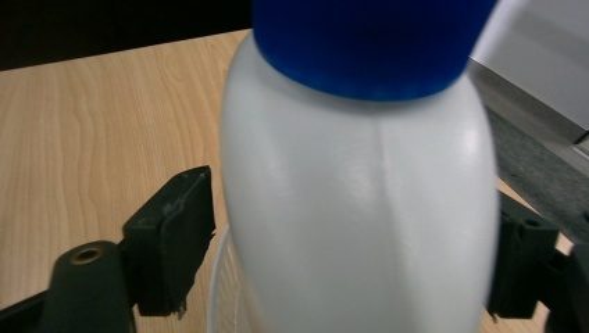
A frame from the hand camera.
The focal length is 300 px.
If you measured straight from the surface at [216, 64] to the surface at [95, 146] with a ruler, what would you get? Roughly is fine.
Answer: approximately 19 centimetres
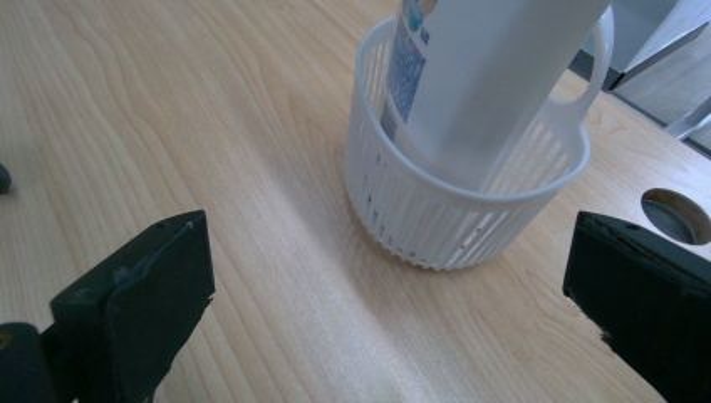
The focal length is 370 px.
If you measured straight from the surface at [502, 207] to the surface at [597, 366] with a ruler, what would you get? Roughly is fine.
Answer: approximately 12 centimetres
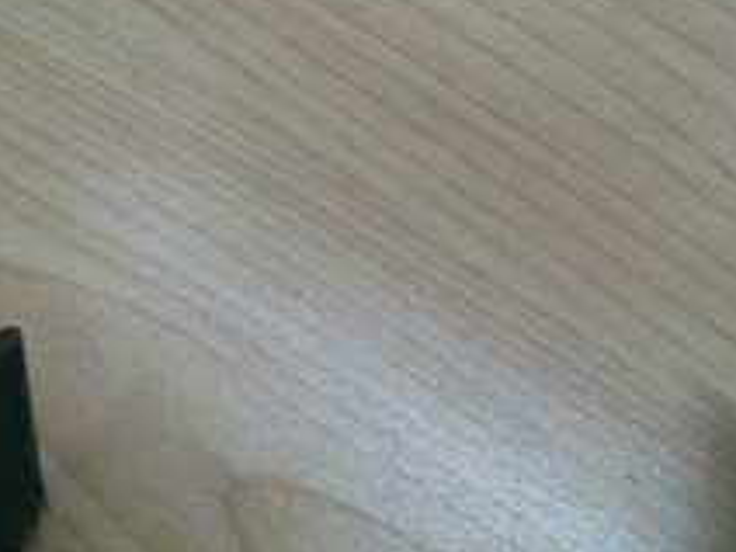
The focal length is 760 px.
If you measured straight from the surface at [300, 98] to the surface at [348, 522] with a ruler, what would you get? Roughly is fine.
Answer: approximately 7 centimetres
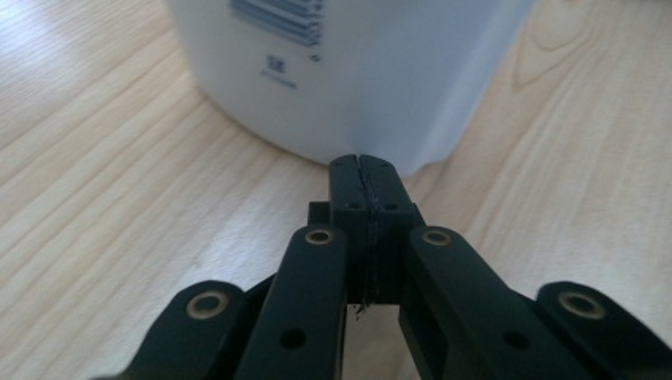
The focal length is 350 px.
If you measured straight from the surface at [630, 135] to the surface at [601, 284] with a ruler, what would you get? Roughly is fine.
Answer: approximately 7 centimetres
